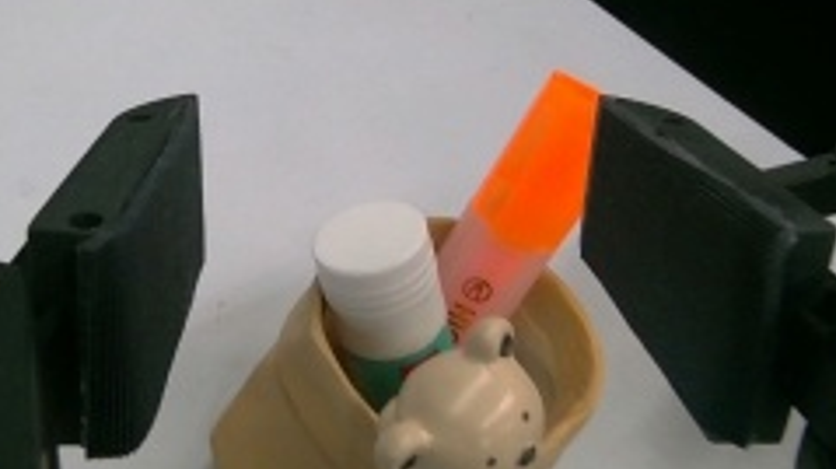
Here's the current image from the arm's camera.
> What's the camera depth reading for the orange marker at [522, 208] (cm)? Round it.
18 centimeters
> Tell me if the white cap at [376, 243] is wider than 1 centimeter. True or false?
true
